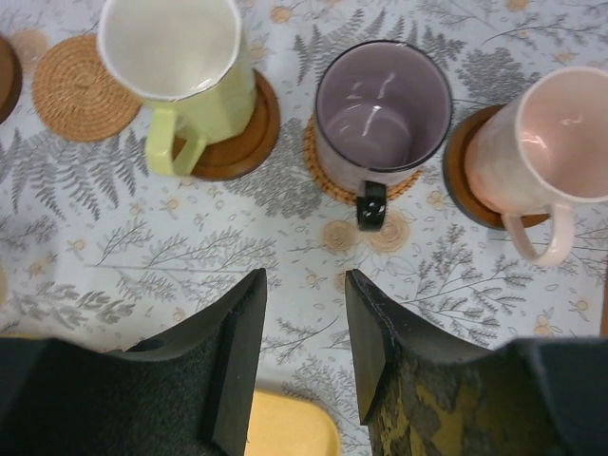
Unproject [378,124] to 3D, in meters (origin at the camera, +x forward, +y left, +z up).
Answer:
(0.319, -0.061, 0.092)

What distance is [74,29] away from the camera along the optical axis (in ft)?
1.117

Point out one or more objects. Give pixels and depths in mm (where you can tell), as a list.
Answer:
- pale green cup (180, 57): 281 mm
- pink cup (551, 142): 303 mm
- purple cup (383, 104): 309 mm
- woven coaster (328, 180)

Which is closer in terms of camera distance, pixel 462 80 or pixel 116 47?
pixel 116 47

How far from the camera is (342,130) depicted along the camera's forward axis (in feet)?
1.039

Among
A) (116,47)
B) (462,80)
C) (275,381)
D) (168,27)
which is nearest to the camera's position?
(116,47)

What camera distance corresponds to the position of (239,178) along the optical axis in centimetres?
32.6

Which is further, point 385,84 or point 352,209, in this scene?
point 352,209

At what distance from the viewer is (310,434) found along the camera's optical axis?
299mm

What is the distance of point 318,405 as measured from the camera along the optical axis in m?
0.306

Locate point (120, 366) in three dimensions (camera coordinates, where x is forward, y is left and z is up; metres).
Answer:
(0.042, 0.021, -0.015)

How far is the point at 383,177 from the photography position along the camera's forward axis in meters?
0.238

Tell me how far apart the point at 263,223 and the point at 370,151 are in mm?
110

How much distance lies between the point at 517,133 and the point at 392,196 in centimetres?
11.1

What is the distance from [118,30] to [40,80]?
0.550ft

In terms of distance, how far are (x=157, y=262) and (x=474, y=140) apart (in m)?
0.282

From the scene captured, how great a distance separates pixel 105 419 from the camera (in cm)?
4.0

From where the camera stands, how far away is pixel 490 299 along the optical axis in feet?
1.032
